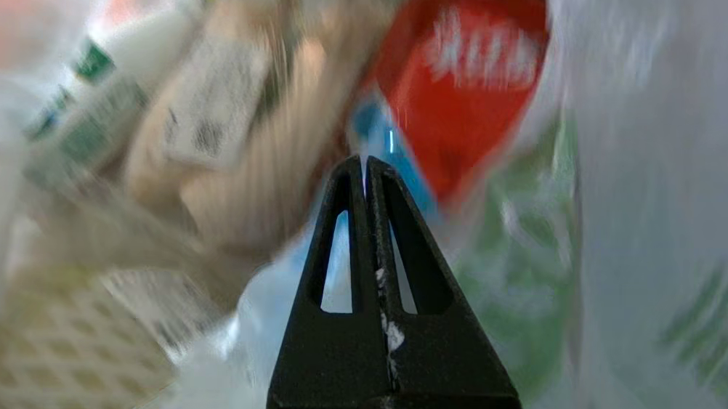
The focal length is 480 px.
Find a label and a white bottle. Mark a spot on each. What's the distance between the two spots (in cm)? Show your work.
Label: at (223, 76), depth ≈ 22.4 cm
White bottle: at (81, 128), depth ≈ 22.6 cm
Difference in the image plane ≈ 7.3 cm
Depth difference = 22.6 - 22.4 = 0.2 cm
Total distance = sqrt(difference in the image plane^2 + depth difference^2) = sqrt(7.3^2 + 0.2^2) = 7.3 cm
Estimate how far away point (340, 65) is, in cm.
21.9
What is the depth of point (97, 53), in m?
0.24
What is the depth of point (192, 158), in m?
0.21
